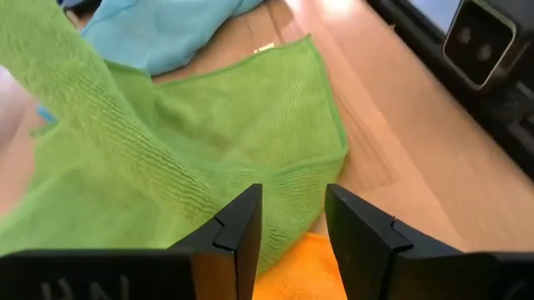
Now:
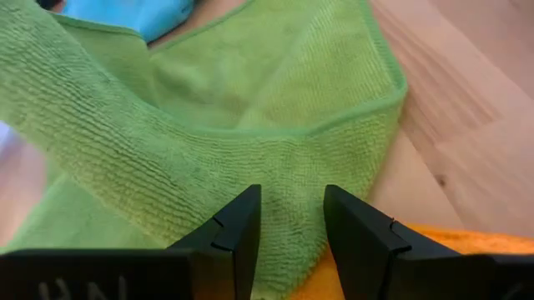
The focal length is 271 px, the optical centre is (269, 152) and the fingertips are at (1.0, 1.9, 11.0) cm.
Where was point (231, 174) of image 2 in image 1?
[219, 193]
